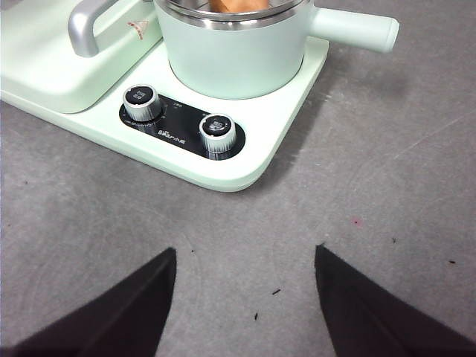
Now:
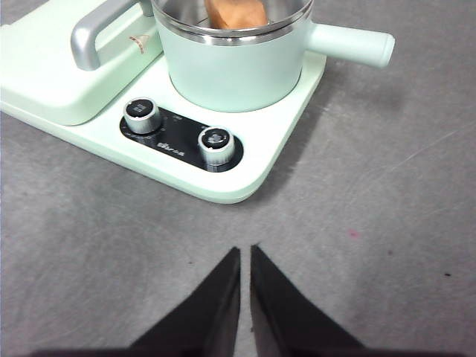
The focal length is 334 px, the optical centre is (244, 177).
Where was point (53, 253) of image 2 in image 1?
[55, 242]
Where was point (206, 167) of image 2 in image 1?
[207, 155]
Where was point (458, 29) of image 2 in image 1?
[463, 14]
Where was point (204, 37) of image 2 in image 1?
[204, 21]
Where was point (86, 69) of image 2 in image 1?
[85, 56]
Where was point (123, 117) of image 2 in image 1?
[123, 105]
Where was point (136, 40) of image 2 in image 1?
[135, 26]
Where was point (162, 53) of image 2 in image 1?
[162, 39]
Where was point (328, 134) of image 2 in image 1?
[331, 121]
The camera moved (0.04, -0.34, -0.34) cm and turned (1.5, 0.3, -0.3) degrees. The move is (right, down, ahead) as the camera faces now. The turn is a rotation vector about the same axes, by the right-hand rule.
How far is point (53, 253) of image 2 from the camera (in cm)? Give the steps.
In image 1: (55, 242)
Lens distortion: small
Without the rotation = (55, 242) rotated by (-1.5, -0.3, 0.3) degrees = (51, 250)
Disparity in y = 250 - 253 = -3 px, too small to triangulate
Depth by eye ~ 32.5 cm
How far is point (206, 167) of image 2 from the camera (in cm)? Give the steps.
In image 1: (207, 155)
Lens distortion: small
Without the rotation = (207, 155) rotated by (-1.5, -0.3, 0.3) degrees = (205, 164)
Disparity in y = 164 - 167 = -3 px, too small to triangulate
Depth by eye ~ 31.3 cm
